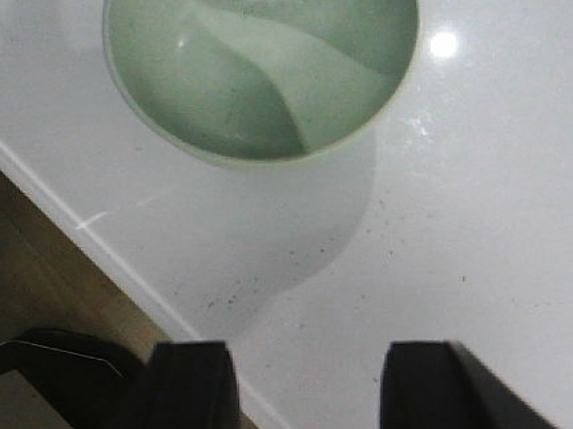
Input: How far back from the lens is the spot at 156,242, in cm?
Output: Approx. 31.3 centimetres.
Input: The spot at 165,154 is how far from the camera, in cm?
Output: Approx. 32.5 centimetres.
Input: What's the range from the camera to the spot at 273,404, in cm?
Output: Approx. 29.0 centimetres.
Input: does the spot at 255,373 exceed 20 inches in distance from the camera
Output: No.
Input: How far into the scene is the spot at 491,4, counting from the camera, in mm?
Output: Approx. 345 millimetres.
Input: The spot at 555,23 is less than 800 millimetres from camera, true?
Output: Yes.
